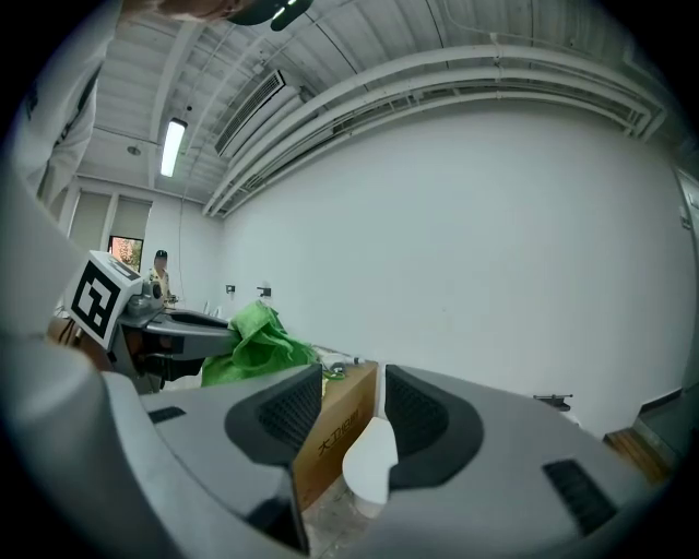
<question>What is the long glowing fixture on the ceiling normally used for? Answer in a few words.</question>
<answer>Lighting the room</answer>
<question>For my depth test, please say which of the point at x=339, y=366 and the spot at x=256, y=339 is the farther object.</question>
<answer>The point at x=339, y=366</answer>
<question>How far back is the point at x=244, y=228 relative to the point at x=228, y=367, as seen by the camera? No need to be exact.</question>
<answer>Roughly 2.2 meters</answer>
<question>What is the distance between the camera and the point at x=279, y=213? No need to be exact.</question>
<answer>Roughly 1.8 meters</answer>
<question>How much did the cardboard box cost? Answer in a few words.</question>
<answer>Can't tell from the photo</answer>
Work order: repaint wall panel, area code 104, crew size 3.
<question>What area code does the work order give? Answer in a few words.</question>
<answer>Area code 104</answer>
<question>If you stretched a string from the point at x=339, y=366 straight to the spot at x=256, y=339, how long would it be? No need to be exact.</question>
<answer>Roughly 0.9 meters</answer>
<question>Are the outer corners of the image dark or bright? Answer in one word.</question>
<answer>Dark</answer>
